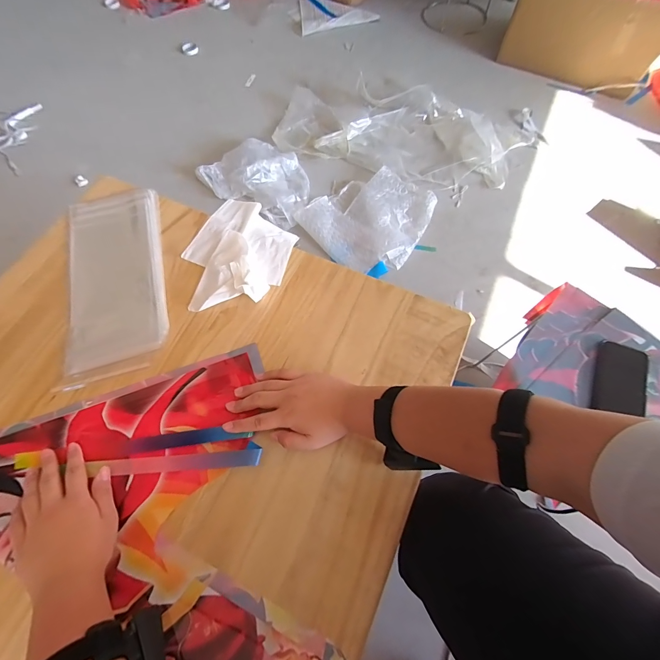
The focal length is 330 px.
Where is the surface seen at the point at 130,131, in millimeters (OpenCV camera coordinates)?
(-905, -901, 1490)

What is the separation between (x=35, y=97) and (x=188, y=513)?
202.8cm

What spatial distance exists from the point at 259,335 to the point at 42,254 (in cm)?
43.3

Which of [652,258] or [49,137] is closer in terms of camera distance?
[652,258]

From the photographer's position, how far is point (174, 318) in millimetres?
531

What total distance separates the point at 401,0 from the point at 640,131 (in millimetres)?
1228

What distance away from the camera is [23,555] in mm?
358

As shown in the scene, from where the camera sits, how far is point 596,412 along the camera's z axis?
0.835 feet

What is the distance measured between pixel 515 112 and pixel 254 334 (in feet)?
4.703

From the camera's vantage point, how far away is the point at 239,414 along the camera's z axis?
1.517 feet

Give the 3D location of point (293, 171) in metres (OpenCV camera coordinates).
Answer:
(-0.144, -0.630, 1.304)

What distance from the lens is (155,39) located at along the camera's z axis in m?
1.644

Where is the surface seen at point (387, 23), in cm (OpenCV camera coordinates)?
(26.9, -144.6, 154.6)

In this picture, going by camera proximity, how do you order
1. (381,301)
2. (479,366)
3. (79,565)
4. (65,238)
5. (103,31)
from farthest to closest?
(103,31)
(479,366)
(65,238)
(381,301)
(79,565)

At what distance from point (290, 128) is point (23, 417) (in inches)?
53.36

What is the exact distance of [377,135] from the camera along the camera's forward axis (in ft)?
4.333

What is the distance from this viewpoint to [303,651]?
0.366 metres

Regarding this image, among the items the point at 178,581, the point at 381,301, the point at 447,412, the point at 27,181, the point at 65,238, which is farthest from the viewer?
the point at 27,181

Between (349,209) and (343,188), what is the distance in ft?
0.380

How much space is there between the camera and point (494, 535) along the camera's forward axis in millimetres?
398

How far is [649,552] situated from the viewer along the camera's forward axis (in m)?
0.201

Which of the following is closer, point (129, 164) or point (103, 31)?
point (129, 164)
